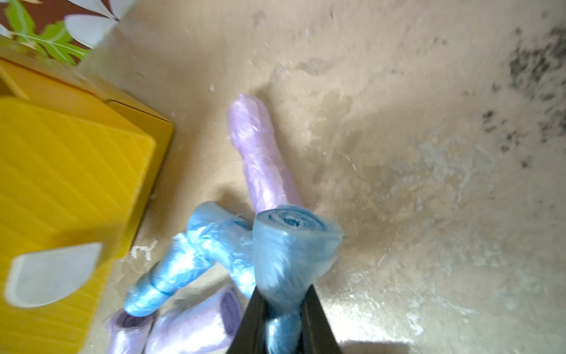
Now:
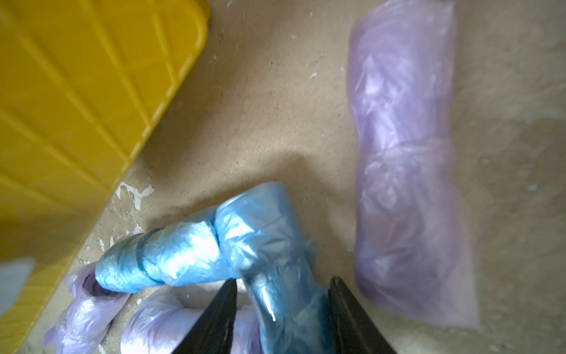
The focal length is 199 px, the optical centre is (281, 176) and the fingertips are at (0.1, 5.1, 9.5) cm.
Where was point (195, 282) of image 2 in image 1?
[186, 280]
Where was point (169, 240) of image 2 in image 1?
[166, 255]
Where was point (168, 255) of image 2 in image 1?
[168, 265]
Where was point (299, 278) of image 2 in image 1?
[234, 231]
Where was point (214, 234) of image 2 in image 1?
[189, 242]
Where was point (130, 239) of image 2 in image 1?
[145, 273]
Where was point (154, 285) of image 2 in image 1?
[164, 299]
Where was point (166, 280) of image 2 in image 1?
[170, 288]
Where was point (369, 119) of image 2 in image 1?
[239, 148]
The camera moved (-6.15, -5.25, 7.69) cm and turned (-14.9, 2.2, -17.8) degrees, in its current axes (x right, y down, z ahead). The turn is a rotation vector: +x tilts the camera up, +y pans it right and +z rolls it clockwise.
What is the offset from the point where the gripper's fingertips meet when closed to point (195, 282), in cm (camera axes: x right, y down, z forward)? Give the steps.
Match in image 1: (186, 280)
Lens distortion: small
With the camera's turn undone = (186, 280) rotated by (14.9, -2.2, 17.8) degrees = (166, 191)
Disparity in y = 191 − 282 = -91 px
Pixels from centre = 191 − 176 = 15 px
Depth = (focal length × move down − pixels from centre × move ahead) / disparity = (199 × (-5.25) − 15 × 7.69) / (-91) = (-1044.75 − 115.35) / (-91) = -1160.1 / (-91) = 12.7 cm
Right of the camera ≈ -5.6 cm
Down from the camera ≈ 6.3 cm
From the fingertips = (right, down, depth) − fingertips = (-5.6, 6.3, 12.7) − (0.1, 5.1, 9.5) = (-5.7, 1.2, 3.2) cm
If I closed now, would that point be between the fingertips? no
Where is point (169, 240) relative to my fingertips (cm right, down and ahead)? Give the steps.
Match in image 1: (166, 255)
Lens distortion: small
With the camera's turn undone = (166, 255) rotated by (14.9, -2.2, 17.8) degrees = (150, 163)
Disparity in y = 163 − 240 = -77 px
Pixels from centre = 163 − 176 = -13 px
Depth = (focal length × move down − pixels from centre × move ahead) / disparity = (199 × (-5.25) − (-13) × 7.69) / (-77) = (-1044.75 − (-99.97)) / (-77) = -944.78 / (-77) = 12.3 cm
Right of the camera ≈ -7.0 cm
Down from the camera ≈ 3.7 cm
From the fingertips = (right, down, depth) − fingertips = (-7.0, 3.7, 12.3) − (0.1, 5.1, 9.5) = (-7.1, -1.4, 2.8) cm
If I closed now, would that point be between the fingertips? no
